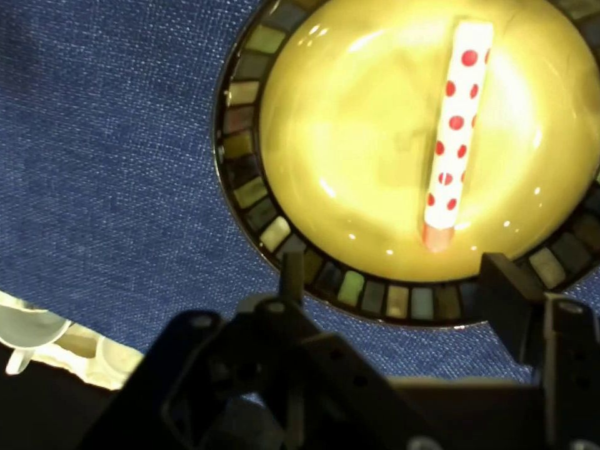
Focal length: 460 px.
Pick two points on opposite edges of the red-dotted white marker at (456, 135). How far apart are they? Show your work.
Actual size ≈ 1.8 cm
Opposite edges: (437, 132), (471, 139)
Size in pixels = √((471 - 437)² + (139 - 132)²) = 35 px
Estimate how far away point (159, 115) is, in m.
0.291
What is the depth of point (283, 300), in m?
0.126
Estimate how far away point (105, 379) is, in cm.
64.9
